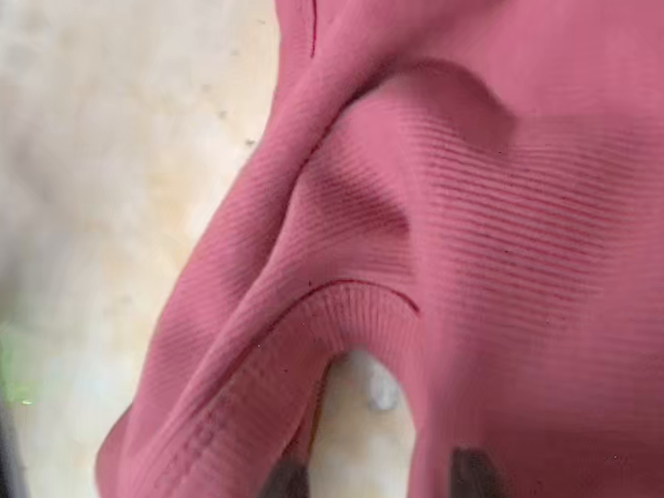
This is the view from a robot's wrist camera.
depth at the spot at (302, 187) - 14.2 centimetres
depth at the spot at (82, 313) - 25.1 centimetres
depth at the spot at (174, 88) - 22.5 centimetres
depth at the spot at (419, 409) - 12.9 centimetres
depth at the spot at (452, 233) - 11.4 centimetres
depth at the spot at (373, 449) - 14.5 centimetres
